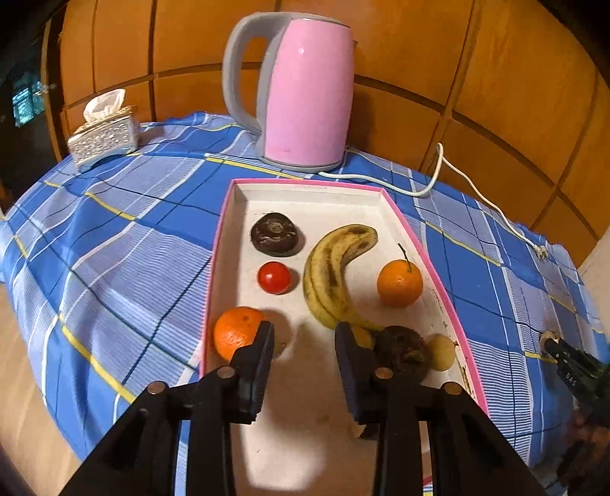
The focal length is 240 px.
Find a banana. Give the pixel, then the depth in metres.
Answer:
(331, 267), 0.180 metres

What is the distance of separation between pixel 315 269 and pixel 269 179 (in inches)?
5.29

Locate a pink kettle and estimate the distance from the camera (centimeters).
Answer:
(300, 91), 23.6 centimeters

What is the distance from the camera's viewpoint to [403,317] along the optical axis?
0.19 meters

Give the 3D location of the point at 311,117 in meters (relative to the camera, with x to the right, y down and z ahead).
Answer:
(0.011, -0.195, 0.264)

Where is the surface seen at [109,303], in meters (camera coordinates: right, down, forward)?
(-0.171, 0.034, 0.153)

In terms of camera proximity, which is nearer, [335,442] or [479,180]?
[335,442]

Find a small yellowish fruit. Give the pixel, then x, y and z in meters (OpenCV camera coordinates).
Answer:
(442, 351), at (0.107, 0.066, 0.148)

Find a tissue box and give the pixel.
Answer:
[102,133]

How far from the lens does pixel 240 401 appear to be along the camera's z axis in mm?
64

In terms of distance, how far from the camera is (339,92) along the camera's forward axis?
0.25 m

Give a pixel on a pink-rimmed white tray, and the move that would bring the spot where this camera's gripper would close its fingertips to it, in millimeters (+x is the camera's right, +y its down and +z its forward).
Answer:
[223,244], offset (-68, -53, 63)

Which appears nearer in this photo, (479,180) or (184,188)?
(184,188)

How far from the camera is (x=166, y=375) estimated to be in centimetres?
13.0

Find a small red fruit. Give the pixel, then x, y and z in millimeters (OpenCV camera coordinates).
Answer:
[273,277], at (-22, 9, 174)

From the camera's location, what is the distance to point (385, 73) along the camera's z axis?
317 millimetres

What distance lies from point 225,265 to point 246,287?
0.03 m

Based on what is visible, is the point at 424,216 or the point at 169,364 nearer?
the point at 169,364

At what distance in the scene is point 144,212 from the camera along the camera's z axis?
0.24 metres

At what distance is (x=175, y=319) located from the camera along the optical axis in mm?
159

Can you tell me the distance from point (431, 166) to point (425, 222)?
0.25 metres

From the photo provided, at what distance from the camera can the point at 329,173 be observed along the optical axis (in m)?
0.34

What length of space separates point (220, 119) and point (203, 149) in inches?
6.68
